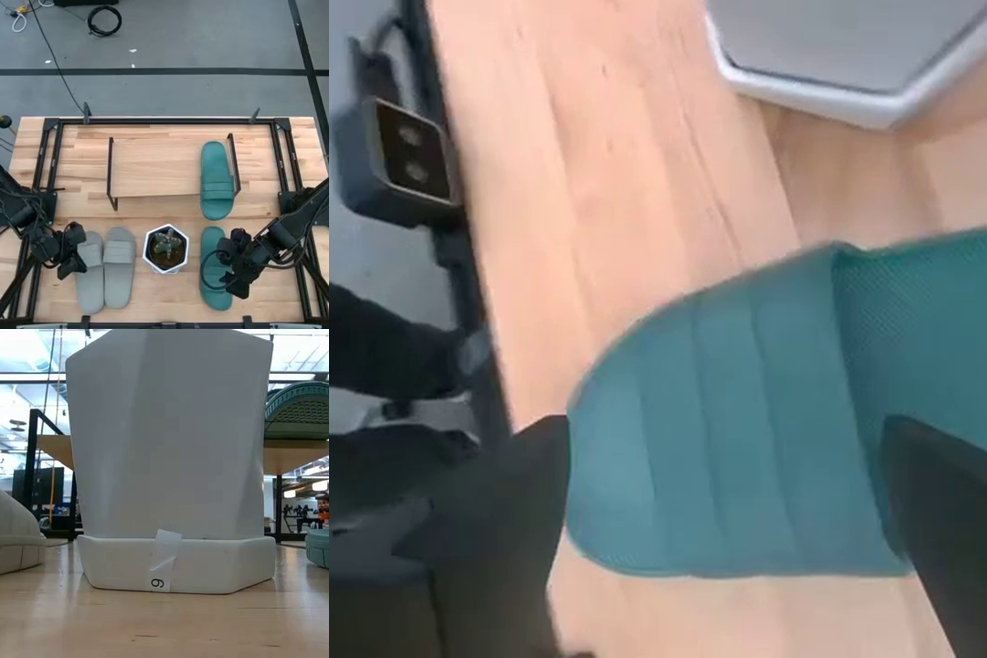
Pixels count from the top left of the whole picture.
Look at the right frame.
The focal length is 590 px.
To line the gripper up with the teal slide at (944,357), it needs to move 7.4 cm right.
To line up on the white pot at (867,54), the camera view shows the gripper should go up.
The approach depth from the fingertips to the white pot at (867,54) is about 10.2 cm.
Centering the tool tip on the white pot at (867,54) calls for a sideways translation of 4.7 cm right.
